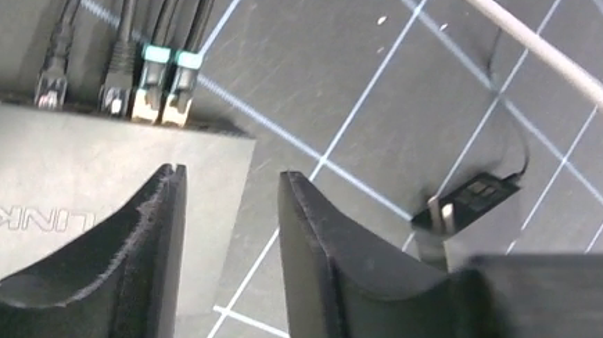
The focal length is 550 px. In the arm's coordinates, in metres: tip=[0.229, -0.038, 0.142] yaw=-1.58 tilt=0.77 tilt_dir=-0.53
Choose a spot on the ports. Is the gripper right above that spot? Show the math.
Ports: pixel (96, 103)
Going straight down, the gripper lands at: (120, 102)
Gap right in the picture ≈ -0.008 m
Gap up in the picture ≈ -0.002 m
Picture right, in the arm's axes = (cos(yaw), sin(yaw)) = (cos(-1.58), sin(-1.58)) = (-0.009, -1.000)
Picture up, in the arm's axes = (-sin(yaw), cos(yaw)) = (1.000, -0.009)
Move = gap right · picture right + gap up · picture up = -0.008 · (-0.009, -1.000) + (-0.002) · (1.000, -0.009) = (-0.002, 0.008) m
Target = tip + move = (0.229, -0.038) + (-0.002, 0.008) = (0.227, -0.030) m
Length of the move = √((-0.002)² + 0.008²) = 0.008 m
Lined up (within 0.02 m)? 0.008 < 0.02, so yes
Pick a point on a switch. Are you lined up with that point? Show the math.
Switch: pixel (35, 182)
Going straight down, the gripper lands at: (120, 102)
Gap right in the picture ≈ -0.041 m
Gap up in the picture ≈ -0.029 m
Picture right, in the arm's axes = (cos(yaw), sin(yaw)) = (cos(-1.58), sin(-1.58)) = (-0.009, -1.000)
Picture up, in the arm's axes = (-sin(yaw), cos(yaw)) = (1.000, -0.009)
Move = gap right · picture right + gap up · picture up = -0.041 · (-0.009, -1.000) + (-0.029) · (1.000, -0.009) = (-0.029, 0.041) m
Target = tip + move = (0.229, -0.038) + (-0.029, 0.041) = (0.200, 0.003) m
Length of the move = √((-0.029)² + 0.041²) = 0.050 m
Lined up (within 0.02 m)? 0.050 ≥ 0.02, so no
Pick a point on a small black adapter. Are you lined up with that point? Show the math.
Small black adapter: pixel (473, 197)
Going straight down, the gripper lands at: (120, 102)
Gap right in the picture ≈ 0.246 m
Gap up in the picture ≈ -0.090 m
Picture right, in the arm's axes = (cos(yaw), sin(yaw)) = (cos(-1.58), sin(-1.58)) = (-0.009, -1.000)
Picture up, in the arm's axes = (-sin(yaw), cos(yaw)) = (1.000, -0.009)
Move = gap right · picture right + gap up · picture up = 0.246 · (-0.009, -1.000) + (-0.090) · (1.000, -0.009) = (-0.092, -0.245) m
Target = tip + move = (0.229, -0.038) + (-0.092, -0.245) = (0.137, -0.283) m
Length of the move = √((-0.092)² + (-0.245)²) = 0.262 m
Lined up (within 0.02 m)? 0.262 ≥ 0.02, so no
